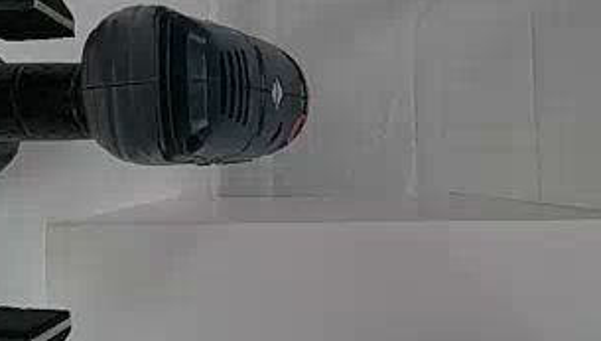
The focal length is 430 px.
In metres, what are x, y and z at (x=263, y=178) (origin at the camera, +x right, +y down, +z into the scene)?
(-0.077, 0.016, 0.850)

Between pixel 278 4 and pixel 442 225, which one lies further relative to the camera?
pixel 278 4

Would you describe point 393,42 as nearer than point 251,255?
No

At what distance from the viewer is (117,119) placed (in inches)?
4.12

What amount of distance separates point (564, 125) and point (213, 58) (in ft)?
3.018

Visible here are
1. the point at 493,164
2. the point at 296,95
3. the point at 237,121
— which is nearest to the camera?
the point at 237,121

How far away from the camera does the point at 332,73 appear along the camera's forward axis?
857mm

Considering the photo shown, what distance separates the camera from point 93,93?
0.347ft

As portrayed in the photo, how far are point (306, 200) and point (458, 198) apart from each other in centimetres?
16.9

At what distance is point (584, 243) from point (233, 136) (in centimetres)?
25.1

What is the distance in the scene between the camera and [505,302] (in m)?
0.274

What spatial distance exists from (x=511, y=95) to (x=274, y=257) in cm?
75.1

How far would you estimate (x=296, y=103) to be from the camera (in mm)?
165

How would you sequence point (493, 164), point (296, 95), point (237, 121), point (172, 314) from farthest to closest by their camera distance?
point (493, 164) > point (172, 314) > point (296, 95) > point (237, 121)

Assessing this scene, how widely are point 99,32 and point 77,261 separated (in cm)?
21.8

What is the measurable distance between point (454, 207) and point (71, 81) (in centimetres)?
31.6

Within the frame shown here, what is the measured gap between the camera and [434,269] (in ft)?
0.900

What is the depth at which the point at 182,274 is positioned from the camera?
0.898 ft

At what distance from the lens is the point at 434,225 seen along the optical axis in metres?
0.275

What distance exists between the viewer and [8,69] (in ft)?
0.462

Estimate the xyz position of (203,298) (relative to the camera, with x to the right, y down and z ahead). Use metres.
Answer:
(-0.063, 0.084, 0.273)

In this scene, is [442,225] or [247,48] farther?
[442,225]

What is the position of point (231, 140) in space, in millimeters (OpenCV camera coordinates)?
(-21, -9, 126)
